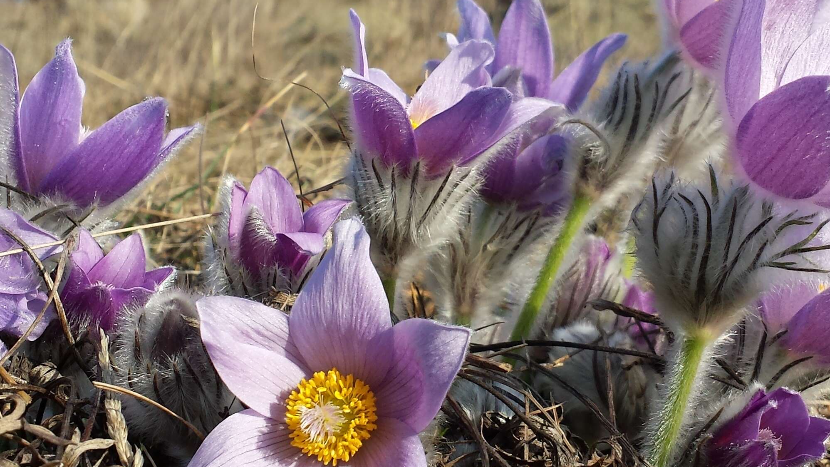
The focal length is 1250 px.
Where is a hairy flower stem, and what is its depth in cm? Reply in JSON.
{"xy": [677, 395], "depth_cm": 23.1}
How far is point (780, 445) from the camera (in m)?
0.22
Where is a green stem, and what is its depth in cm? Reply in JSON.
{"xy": [552, 266], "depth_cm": 27.0}
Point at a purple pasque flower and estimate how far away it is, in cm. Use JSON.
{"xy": [325, 416], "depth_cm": 21.1}
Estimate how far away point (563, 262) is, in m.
0.27
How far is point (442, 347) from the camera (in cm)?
20.0
